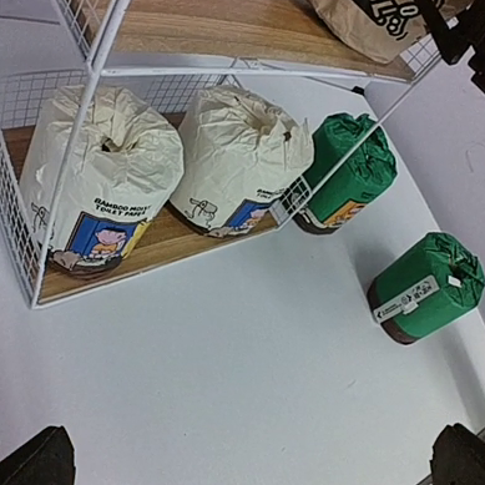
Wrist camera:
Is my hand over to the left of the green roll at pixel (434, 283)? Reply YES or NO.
YES
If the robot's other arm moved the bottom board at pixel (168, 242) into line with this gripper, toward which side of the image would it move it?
right
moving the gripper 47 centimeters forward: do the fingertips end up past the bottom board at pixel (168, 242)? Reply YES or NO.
YES
